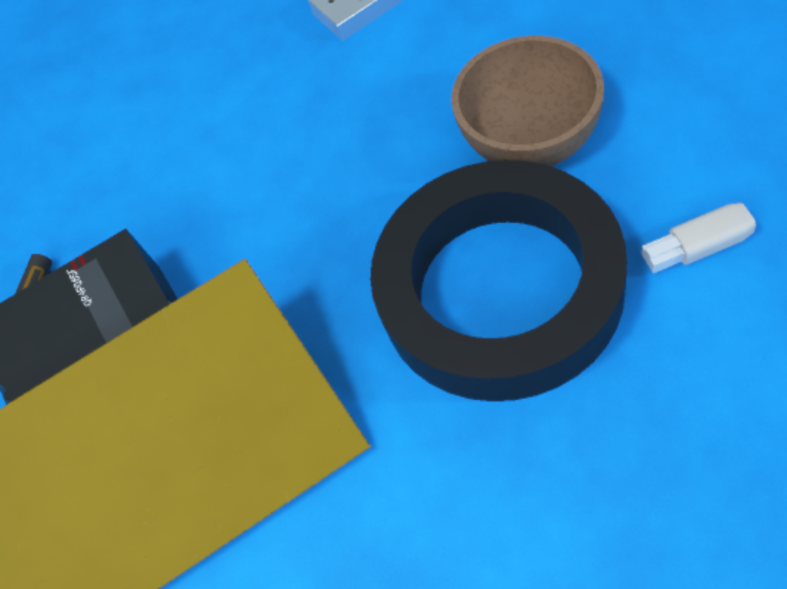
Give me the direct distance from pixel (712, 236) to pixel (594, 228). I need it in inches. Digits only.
2.1
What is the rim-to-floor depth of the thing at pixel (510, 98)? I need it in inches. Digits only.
0.8
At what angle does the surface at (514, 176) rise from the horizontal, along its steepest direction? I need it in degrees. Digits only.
0
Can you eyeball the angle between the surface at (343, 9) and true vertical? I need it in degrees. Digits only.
90
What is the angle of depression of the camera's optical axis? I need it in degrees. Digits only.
56
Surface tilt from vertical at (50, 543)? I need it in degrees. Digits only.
63
